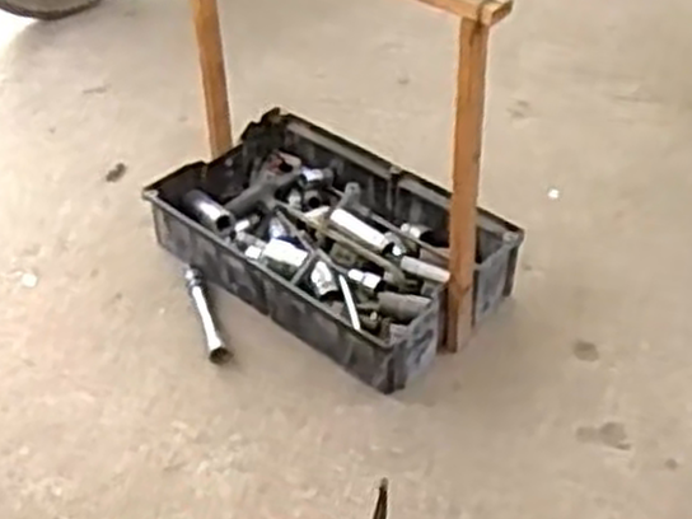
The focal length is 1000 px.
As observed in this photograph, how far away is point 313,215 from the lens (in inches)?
41.59

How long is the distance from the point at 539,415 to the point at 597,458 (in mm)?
63

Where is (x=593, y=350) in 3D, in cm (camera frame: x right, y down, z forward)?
(23.6, 8.6, 95.9)

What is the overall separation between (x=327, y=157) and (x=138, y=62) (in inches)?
14.23

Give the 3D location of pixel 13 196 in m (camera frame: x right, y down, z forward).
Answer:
(-0.378, -0.072, 1.123)

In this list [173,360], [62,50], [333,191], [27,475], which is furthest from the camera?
[62,50]

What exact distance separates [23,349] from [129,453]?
0.165 metres

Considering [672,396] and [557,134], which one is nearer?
[672,396]

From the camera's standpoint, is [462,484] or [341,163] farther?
[341,163]

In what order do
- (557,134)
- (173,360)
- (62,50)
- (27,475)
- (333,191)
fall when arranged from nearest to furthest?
(27,475) < (173,360) < (333,191) < (557,134) < (62,50)

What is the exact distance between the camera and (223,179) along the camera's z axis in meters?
1.074

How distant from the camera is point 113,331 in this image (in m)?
0.974

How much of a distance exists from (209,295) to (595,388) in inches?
15.10

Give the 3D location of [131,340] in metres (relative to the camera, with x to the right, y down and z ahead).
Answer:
(-0.208, 0.078, 0.968)

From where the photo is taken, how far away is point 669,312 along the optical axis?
0.984 metres

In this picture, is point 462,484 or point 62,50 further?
point 62,50

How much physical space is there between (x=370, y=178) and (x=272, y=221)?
0.376 ft

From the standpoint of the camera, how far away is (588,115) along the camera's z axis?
4.016ft

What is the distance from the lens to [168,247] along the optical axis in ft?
3.392

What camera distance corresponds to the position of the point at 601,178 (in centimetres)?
113.8

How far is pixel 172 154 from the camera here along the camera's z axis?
1.173 meters

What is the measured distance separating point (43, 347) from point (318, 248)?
0.943 feet

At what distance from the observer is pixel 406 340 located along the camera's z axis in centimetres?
88.4
